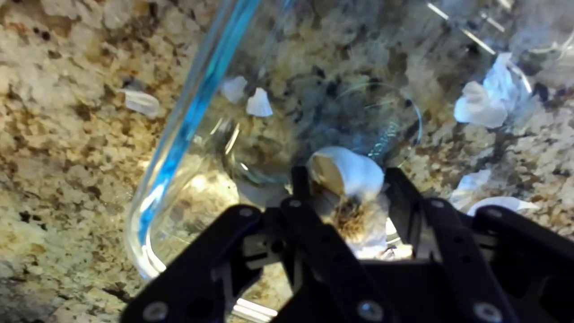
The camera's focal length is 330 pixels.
Query: What's the distance from my viewpoint to the surface at (235, 295) in cm? Answer in a sentence.
Result: The surface at (235, 295) sits 10.8 cm from the camera.
Query: Estimate the distance between the camera and the surface at (85, 188). Give it in cm. Answer in a sentence.
Result: The distance between the lens and the surface at (85, 188) is 18.1 cm.
Query: Determine whether the surface at (289, 228) is positioned farther from the camera than the surface at (29, 189).
Result: no
Query: camera to the surface at (397, 189) distance pls
Give it in cm. Answer in a sentence.
Result: In this image, the depth of the surface at (397, 189) is roughly 15.0 cm.
Query: I want to know how far the surface at (397, 189) is from the surface at (235, 295). Give it in cm. Answer in a sentence.
Result: In the real scene, the surface at (397, 189) and the surface at (235, 295) are separated by 8.6 cm, point to point.
Query: what is distance of the surface at (467, 277) to the camera
Give it in cm. Answer in a sentence.
Result: The surface at (467, 277) appears at a camera distance of 8.1 cm.
